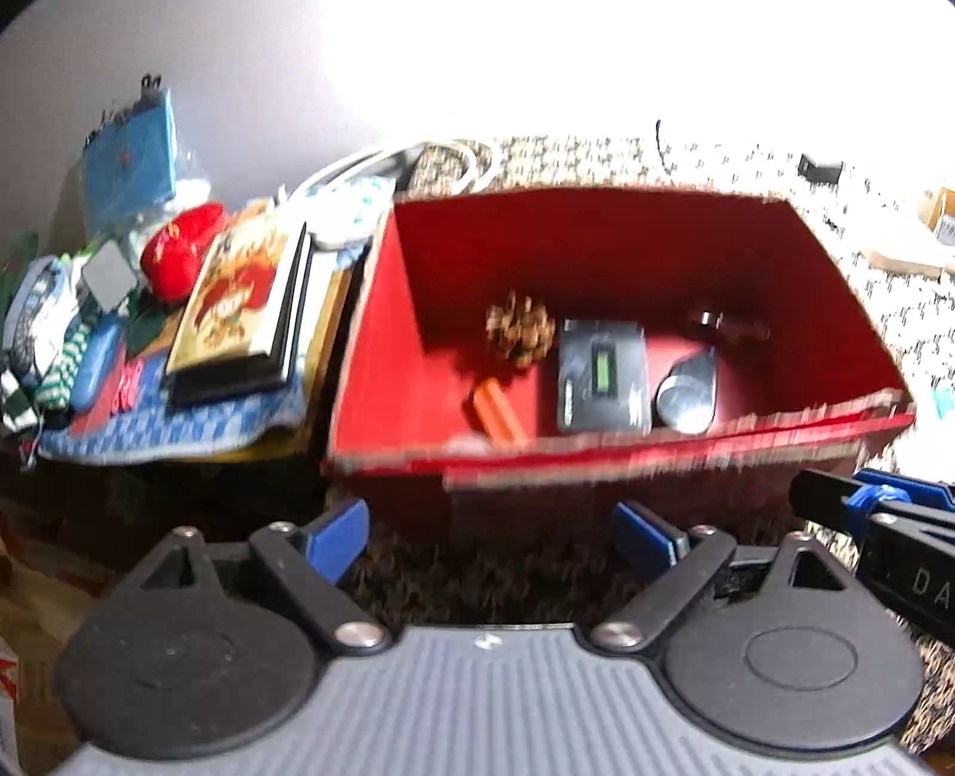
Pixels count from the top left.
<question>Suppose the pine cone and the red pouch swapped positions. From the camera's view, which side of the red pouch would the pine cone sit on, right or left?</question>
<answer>Left</answer>
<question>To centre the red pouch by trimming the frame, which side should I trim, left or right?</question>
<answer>Right</answer>
